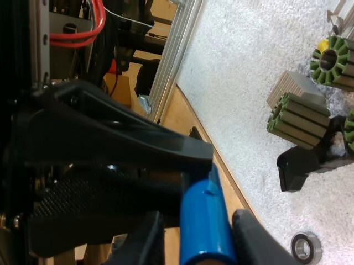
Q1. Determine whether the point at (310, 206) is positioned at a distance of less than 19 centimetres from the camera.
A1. No.

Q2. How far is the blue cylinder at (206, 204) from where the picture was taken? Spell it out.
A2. Eleven centimetres.

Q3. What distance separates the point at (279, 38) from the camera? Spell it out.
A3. Forty centimetres.

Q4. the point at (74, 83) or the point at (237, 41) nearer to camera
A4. The point at (74, 83).

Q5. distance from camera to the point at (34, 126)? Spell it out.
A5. Twelve centimetres.

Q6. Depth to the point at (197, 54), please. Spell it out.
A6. Fifty-nine centimetres.

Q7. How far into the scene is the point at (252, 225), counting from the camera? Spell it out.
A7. Nine centimetres.

